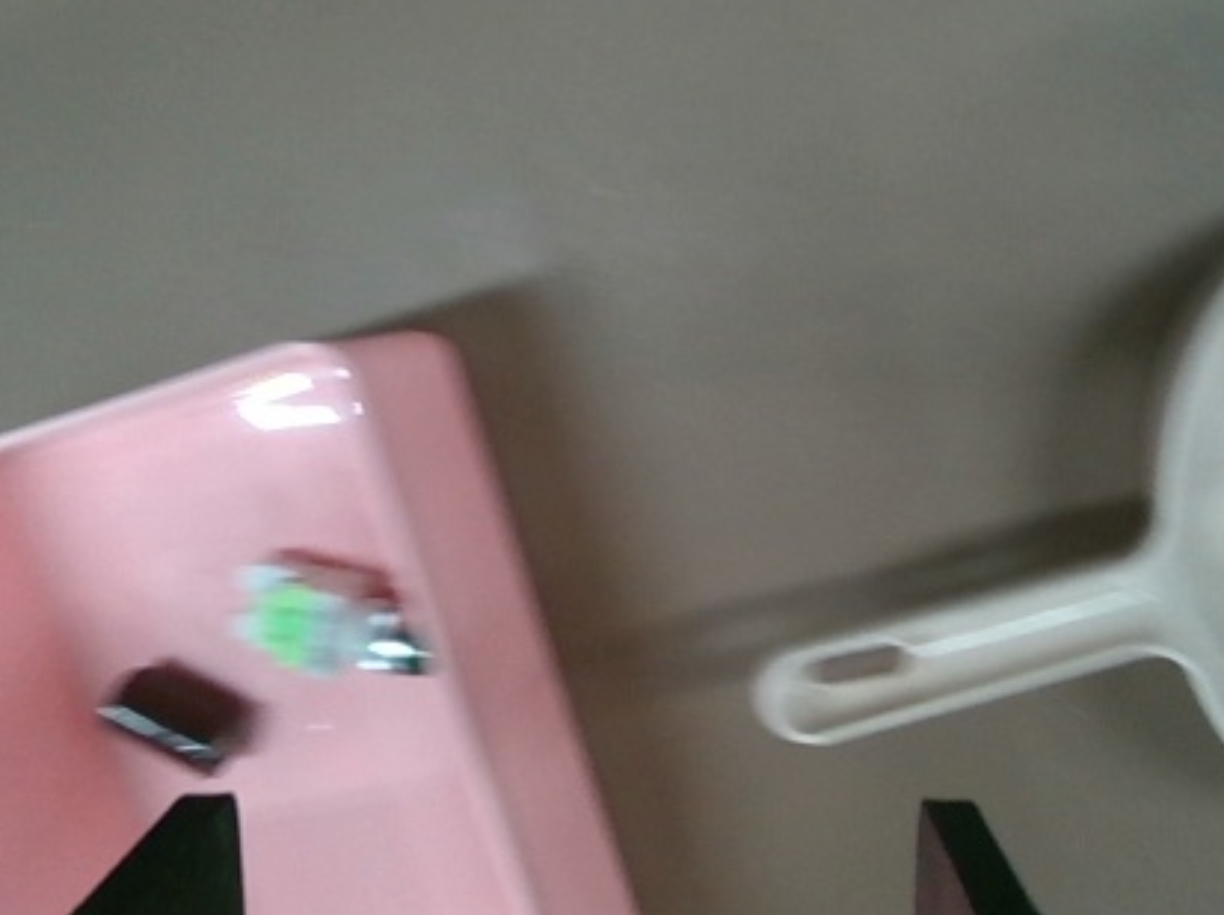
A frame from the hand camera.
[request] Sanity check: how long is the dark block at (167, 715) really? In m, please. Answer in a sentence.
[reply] It comes to about 0.059 m.
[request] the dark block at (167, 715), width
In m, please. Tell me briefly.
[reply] Best guess: 0.035 m.
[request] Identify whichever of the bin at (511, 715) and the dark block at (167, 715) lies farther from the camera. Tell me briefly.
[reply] the dark block
